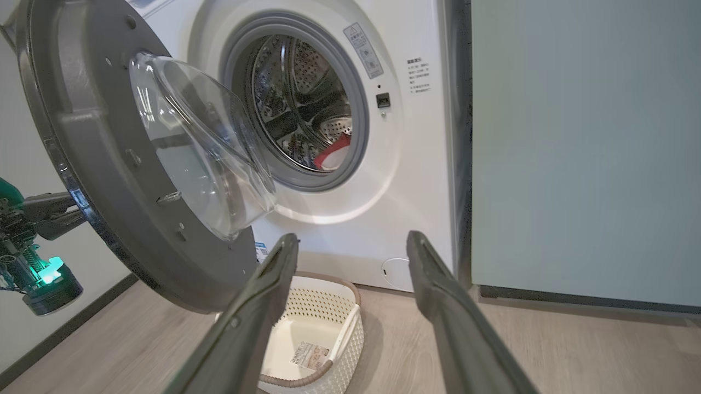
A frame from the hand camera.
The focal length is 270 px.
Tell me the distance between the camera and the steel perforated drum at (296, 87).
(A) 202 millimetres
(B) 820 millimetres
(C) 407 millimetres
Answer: (B)
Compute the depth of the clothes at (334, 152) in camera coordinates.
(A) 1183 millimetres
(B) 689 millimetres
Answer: (B)
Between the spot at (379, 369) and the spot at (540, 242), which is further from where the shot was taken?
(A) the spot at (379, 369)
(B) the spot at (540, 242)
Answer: (A)
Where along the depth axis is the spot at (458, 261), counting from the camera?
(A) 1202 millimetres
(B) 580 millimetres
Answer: (B)
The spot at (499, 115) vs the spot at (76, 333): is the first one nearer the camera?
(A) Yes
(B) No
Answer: (A)
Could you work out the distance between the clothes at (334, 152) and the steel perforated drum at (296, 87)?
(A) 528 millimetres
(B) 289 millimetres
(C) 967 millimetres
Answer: (B)
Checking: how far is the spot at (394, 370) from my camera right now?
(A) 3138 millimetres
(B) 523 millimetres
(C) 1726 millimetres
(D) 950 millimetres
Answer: (B)
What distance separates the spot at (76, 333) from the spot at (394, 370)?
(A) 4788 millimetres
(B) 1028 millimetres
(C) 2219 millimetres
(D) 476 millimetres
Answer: (B)
